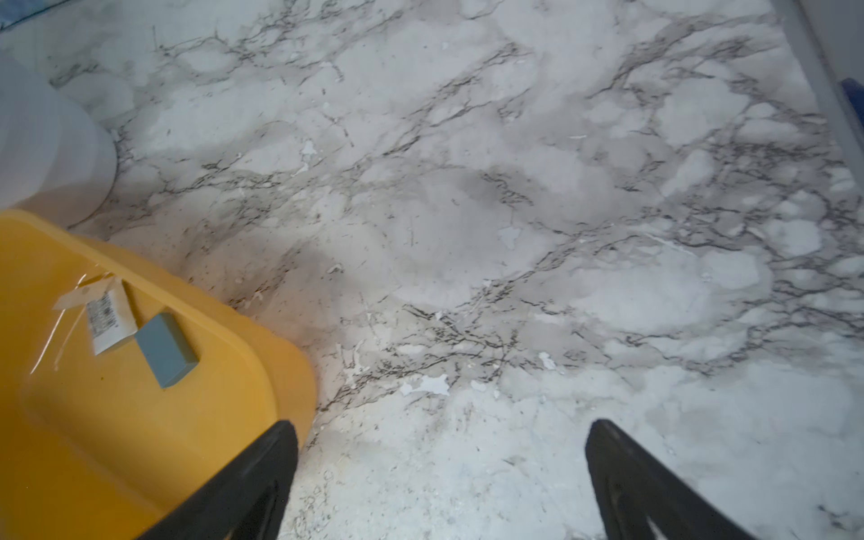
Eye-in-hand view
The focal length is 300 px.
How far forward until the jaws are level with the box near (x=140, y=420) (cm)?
8.5 cm.
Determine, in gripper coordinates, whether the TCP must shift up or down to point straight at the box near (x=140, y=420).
Down.
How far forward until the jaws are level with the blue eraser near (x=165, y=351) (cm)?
10.2 cm.
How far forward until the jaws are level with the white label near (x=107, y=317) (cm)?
11.9 cm.
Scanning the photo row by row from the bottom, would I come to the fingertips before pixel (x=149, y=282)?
Yes.
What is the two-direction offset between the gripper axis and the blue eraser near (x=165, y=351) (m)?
Left: 0.191 m, down: 0.056 m.
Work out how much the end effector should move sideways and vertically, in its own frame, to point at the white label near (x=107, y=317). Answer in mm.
Left: 242 mm, down: 42 mm.
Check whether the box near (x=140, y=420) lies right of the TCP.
No.
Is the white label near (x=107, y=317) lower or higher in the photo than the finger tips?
Higher.
